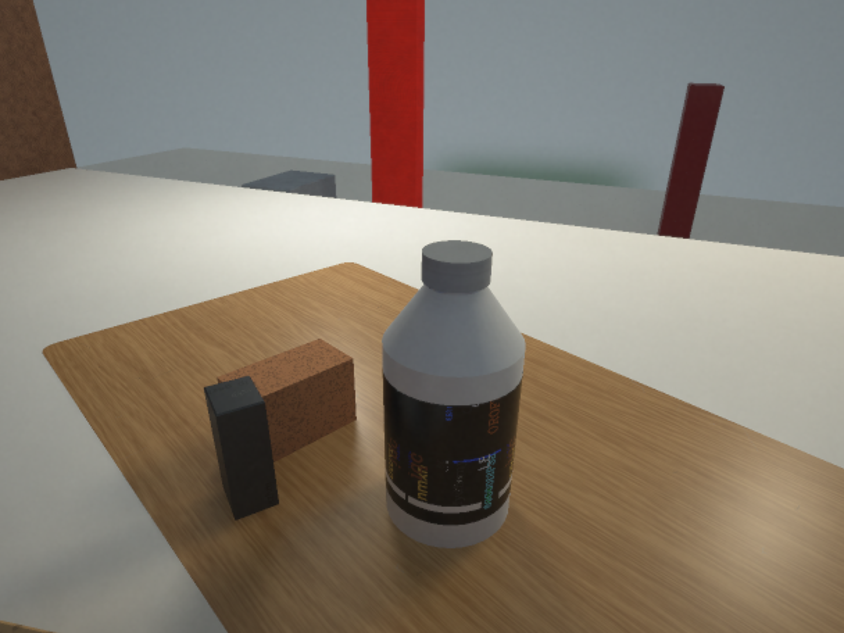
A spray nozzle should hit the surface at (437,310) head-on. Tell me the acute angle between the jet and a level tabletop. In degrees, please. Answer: 36
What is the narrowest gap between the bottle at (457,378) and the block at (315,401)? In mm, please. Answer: 56
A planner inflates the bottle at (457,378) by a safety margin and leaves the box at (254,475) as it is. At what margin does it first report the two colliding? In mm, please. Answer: 56
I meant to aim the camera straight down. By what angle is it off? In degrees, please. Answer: 64
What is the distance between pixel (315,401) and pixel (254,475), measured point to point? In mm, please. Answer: 63
